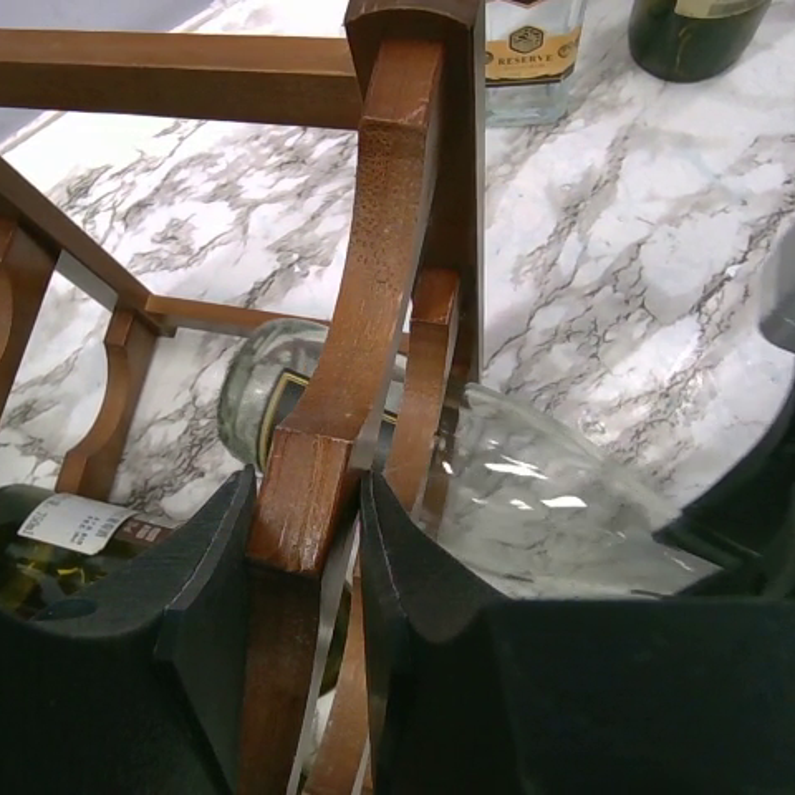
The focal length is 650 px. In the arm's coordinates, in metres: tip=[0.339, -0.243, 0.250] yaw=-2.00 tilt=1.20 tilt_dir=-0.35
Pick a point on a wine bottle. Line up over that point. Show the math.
Wine bottle: pixel (570, 520)
Where the gripper would land: (308, 487)
Gap right in the picture ≈ 0.089 m
Gap up in the picture ≈ 0.022 m, after correcting for the viewing angle (in raw pixels, the point is below the landing spot)
Picture right, in the arm's axes = (cos(yaw), sin(yaw)) = (cos(-2.00), sin(-2.00)) = (-0.416, -0.909)
Picture up, in the arm's axes = (-sin(yaw), cos(yaw)) = (0.909, -0.416)
Move = gap right × picture right + gap up × picture up = 0.089 × (-0.416, -0.909) + 0.022 × (0.909, -0.416) = (-0.017, -0.090) m
Goal = tip + move = (0.339, -0.243) + (-0.017, -0.090) = (0.322, -0.333) m
Distance to move = √((-0.017)² + (-0.090)²) = 0.092 m
Lined up before the move (within 0.02 m)? 0.092 ≥ 0.02, so no
